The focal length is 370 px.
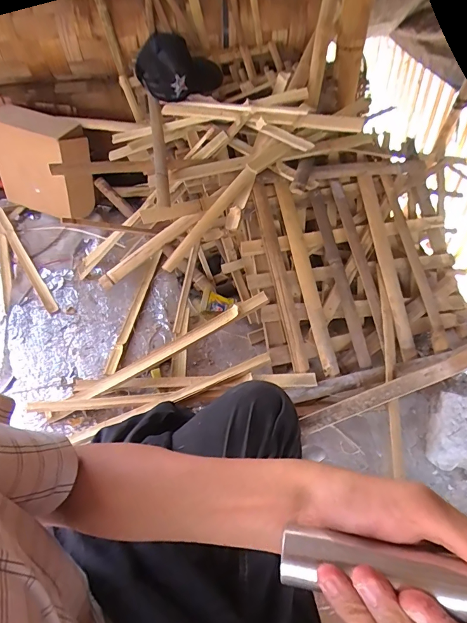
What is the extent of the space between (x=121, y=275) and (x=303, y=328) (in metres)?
0.446

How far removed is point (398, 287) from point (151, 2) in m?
1.137

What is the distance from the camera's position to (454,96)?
1.707 metres

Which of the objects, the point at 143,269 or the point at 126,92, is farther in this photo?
the point at 126,92

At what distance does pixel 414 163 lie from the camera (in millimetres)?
915

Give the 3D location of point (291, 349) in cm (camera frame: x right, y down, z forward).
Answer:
(12.5, 8.1, 80.5)

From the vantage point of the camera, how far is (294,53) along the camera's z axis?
1.178 m

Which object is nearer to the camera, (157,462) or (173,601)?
(157,462)

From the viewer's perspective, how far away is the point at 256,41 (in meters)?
1.162

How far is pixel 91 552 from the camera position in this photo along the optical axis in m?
0.447

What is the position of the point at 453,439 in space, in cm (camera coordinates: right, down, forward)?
(39.6, 23.1, 67.3)

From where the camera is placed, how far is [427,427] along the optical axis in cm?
76.0

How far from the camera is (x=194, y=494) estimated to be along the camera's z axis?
30.1 cm

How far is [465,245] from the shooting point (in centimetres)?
191.3

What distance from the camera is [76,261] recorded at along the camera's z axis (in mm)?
1040

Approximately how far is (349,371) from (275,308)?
0.211 meters

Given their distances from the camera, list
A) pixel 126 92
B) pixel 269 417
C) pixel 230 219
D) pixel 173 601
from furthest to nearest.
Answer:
pixel 126 92 > pixel 230 219 > pixel 269 417 > pixel 173 601

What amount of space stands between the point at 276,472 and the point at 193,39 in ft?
4.238

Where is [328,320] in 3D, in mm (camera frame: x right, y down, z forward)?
(212, 20, 832)

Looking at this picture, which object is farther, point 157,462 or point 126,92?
point 126,92

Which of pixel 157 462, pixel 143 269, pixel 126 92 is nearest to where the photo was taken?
pixel 157 462

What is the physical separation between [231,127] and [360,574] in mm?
916

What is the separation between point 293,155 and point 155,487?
0.755 metres
